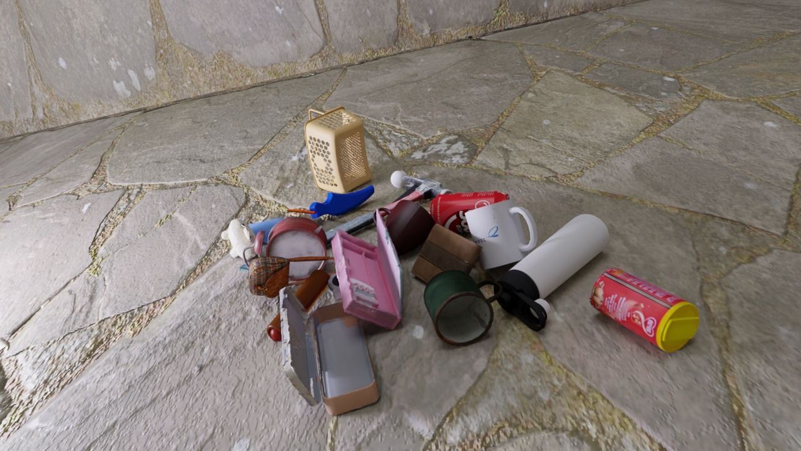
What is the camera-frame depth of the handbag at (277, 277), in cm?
101.7
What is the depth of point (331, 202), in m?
1.246
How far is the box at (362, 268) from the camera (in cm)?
94.2
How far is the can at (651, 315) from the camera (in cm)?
75.3
